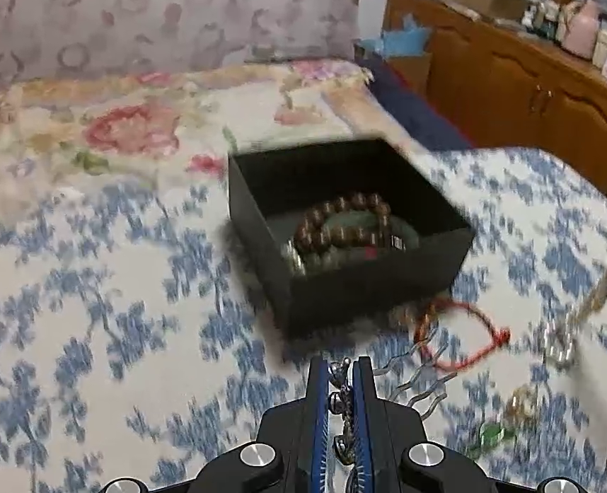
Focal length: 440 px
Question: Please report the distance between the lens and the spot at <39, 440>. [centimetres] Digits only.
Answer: 18.8

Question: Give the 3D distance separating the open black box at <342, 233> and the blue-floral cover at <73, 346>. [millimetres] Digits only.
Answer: 190

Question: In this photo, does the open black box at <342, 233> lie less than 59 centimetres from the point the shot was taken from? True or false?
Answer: True

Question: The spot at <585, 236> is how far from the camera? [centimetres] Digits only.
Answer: 36.6

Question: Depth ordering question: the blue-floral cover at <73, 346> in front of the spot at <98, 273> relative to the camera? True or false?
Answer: True

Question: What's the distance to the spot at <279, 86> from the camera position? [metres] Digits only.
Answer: 1.267

